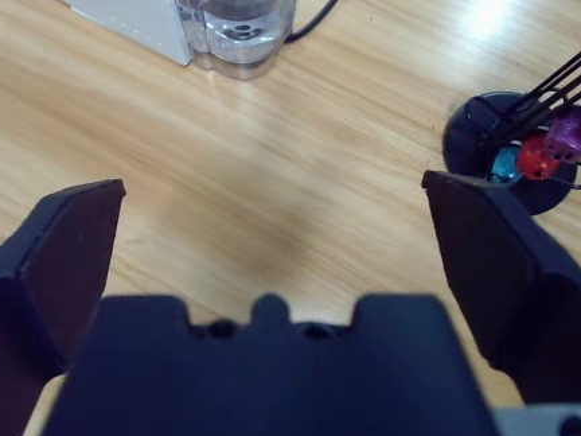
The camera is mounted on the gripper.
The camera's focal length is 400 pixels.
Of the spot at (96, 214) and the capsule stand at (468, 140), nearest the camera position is the spot at (96, 214).
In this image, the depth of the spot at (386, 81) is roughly 36.1 centimeters.
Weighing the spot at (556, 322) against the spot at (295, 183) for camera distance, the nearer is the spot at (556, 322).
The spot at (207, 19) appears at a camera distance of 28.1 centimeters.
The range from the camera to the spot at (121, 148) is 33.0 centimeters.
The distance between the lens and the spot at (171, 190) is 32.6 centimeters.
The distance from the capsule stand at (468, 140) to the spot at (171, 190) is 25.2 centimeters.
